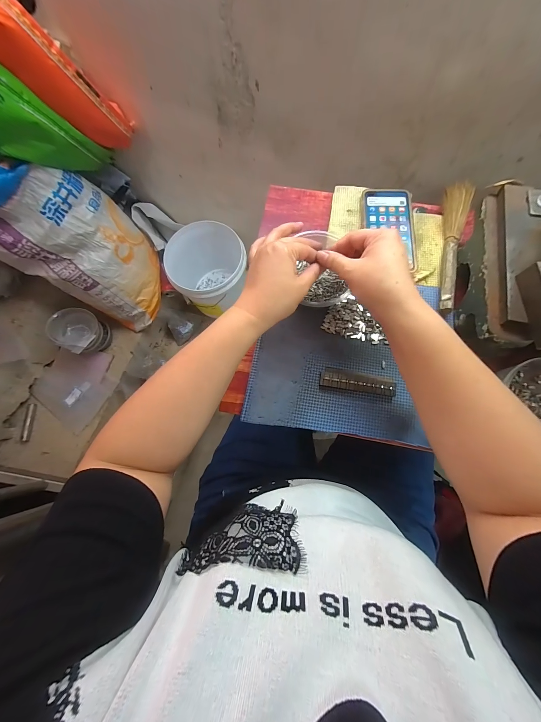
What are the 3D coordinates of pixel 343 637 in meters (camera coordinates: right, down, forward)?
(0.048, 0.183, 0.173)

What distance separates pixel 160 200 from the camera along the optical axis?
2.947ft

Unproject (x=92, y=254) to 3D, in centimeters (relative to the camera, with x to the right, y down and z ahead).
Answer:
(-48.1, -28.7, 70.9)

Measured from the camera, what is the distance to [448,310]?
37.1 cm

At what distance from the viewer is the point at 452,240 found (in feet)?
1.31

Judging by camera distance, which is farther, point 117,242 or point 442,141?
point 117,242

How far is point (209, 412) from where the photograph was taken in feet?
0.93

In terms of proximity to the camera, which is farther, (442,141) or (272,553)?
(442,141)

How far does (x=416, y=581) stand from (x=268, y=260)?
294 mm

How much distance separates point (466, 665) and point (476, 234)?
43.7 centimetres

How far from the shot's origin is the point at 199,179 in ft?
2.49

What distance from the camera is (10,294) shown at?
80.8 cm

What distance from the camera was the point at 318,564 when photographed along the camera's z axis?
20.9 cm

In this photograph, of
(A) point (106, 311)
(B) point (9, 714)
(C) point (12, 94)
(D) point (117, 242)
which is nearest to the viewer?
(B) point (9, 714)

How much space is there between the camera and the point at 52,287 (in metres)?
0.83

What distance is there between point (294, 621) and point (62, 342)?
3.159ft

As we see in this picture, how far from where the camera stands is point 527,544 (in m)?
0.20

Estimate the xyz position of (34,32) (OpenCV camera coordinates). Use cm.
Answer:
(-37.2, -51.7, 41.3)

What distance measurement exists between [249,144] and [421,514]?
0.83m

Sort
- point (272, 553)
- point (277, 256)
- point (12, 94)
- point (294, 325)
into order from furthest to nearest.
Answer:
point (12, 94) → point (294, 325) → point (277, 256) → point (272, 553)

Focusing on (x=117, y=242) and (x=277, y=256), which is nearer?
(x=277, y=256)

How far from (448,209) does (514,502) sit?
421 mm

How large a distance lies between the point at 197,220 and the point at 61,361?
682mm
